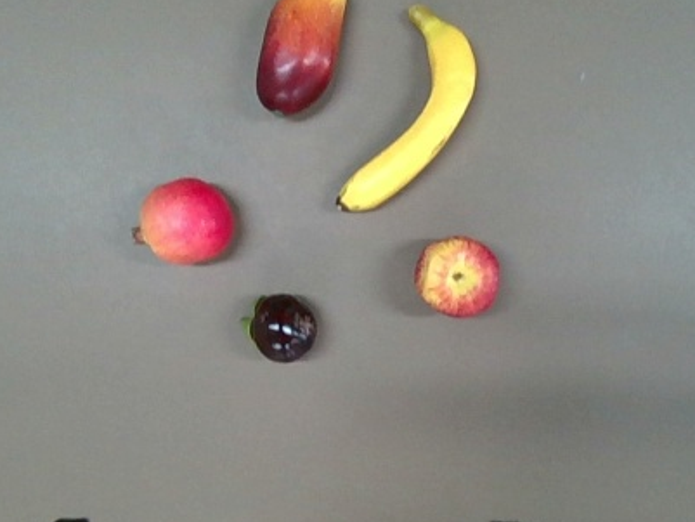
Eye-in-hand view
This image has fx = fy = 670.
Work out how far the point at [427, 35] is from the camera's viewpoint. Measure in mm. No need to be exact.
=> The point at [427, 35] has a depth from the camera of 604 mm.
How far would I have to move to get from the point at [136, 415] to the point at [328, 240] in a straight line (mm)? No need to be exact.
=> Between the point at [136, 415] and the point at [328, 240], the distance is 251 mm.
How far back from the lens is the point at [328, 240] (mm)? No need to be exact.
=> From the look of it, the point at [328, 240] is 630 mm from the camera.
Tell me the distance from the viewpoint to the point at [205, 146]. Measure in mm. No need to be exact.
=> The range from the camera to the point at [205, 146] is 628 mm.
